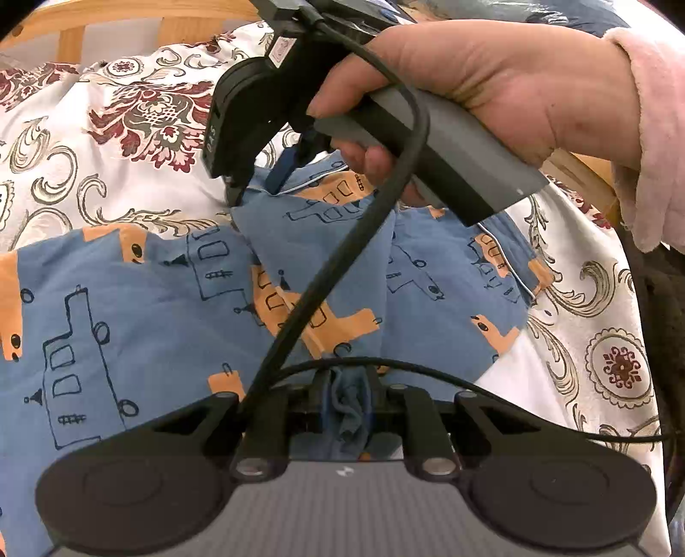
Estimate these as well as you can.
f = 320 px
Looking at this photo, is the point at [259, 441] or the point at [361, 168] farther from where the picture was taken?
The point at [361, 168]

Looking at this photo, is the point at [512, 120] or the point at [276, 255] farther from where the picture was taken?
The point at [276, 255]

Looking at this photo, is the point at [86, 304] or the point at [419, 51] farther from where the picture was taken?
The point at [86, 304]

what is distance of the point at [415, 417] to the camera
7.9 centimetres

